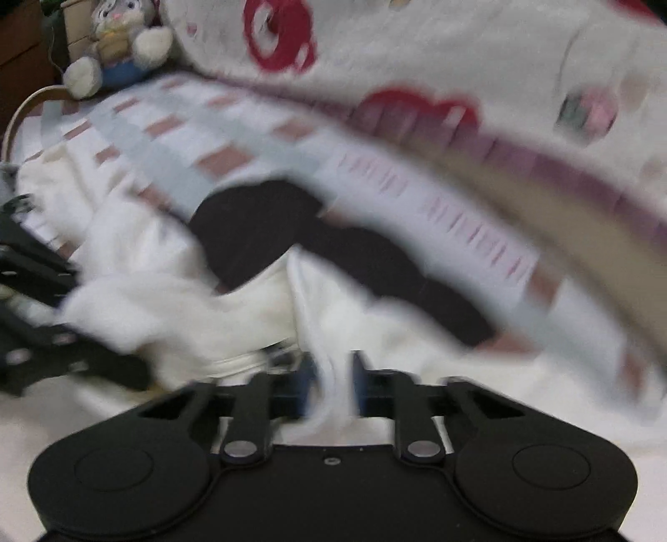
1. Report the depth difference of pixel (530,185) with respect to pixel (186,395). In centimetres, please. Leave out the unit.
25.3
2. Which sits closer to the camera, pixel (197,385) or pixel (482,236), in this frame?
pixel (197,385)
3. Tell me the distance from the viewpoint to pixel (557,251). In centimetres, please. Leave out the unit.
35.5
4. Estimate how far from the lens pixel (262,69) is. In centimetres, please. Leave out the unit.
52.5
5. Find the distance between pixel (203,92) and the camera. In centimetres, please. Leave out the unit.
54.9
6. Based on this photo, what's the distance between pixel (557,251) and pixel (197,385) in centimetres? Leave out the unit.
45.9
